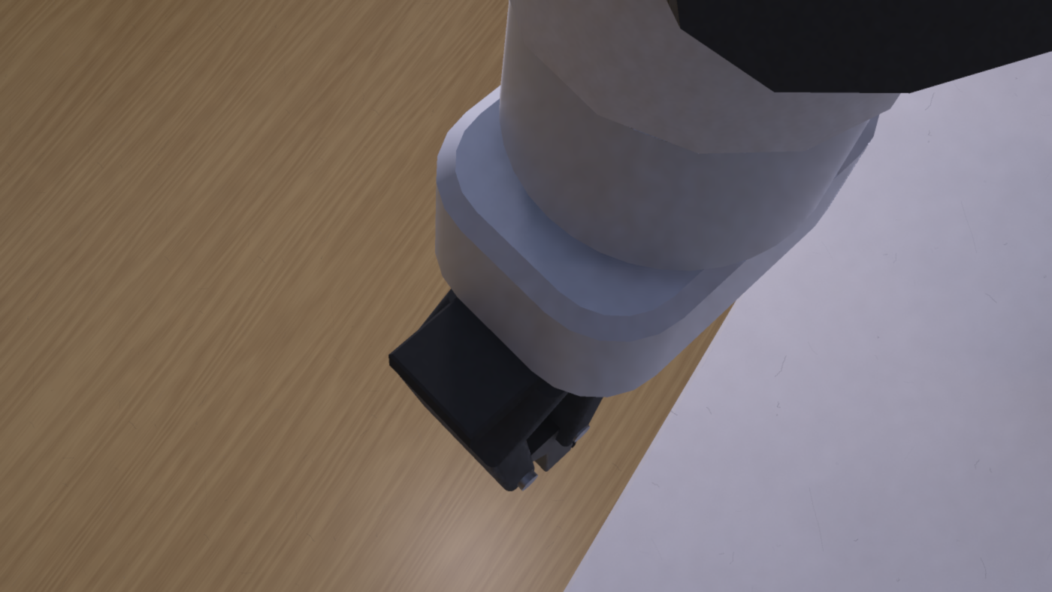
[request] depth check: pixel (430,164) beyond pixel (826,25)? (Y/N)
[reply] Y
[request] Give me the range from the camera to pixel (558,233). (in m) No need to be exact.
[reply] Approx. 0.19 m
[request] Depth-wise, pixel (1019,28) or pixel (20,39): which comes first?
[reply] Pixel (1019,28)
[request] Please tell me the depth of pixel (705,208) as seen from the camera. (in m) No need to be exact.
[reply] Approx. 0.17 m
